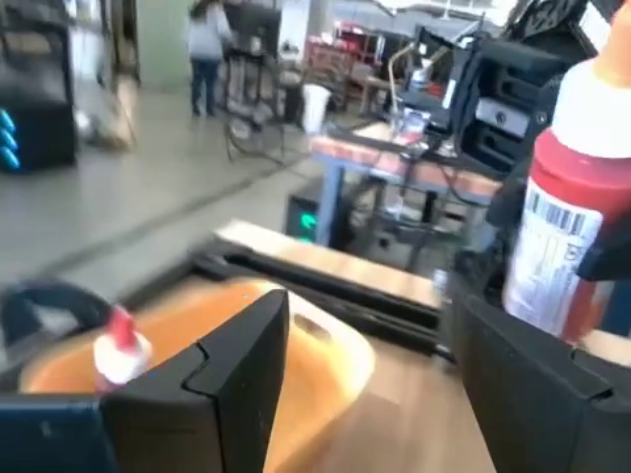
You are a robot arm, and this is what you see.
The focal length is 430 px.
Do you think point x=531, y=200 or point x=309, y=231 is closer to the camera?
point x=531, y=200
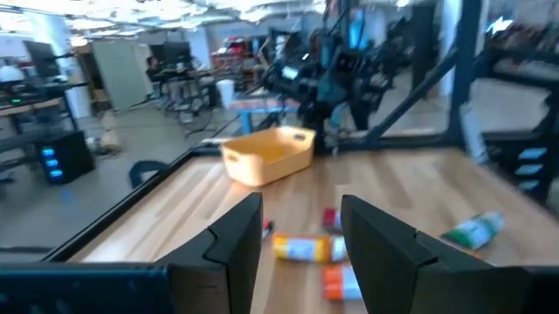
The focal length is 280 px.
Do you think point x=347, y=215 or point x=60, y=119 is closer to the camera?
point x=347, y=215
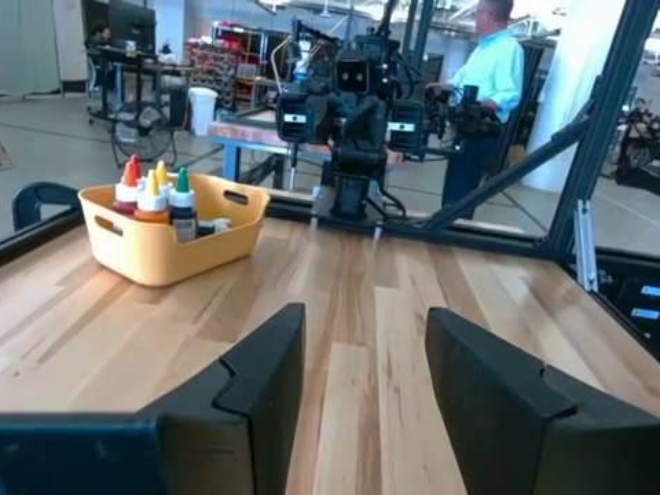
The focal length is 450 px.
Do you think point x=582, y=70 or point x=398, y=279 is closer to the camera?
point x=398, y=279
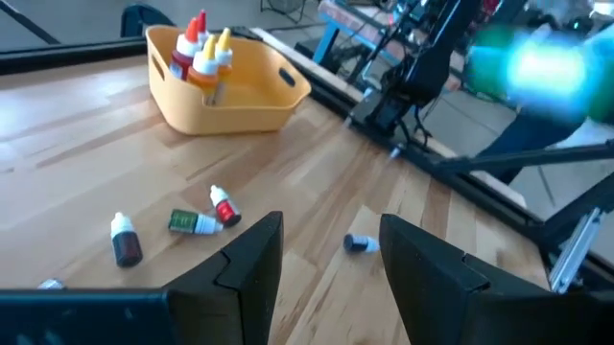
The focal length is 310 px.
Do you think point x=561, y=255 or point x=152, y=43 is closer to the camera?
point x=152, y=43
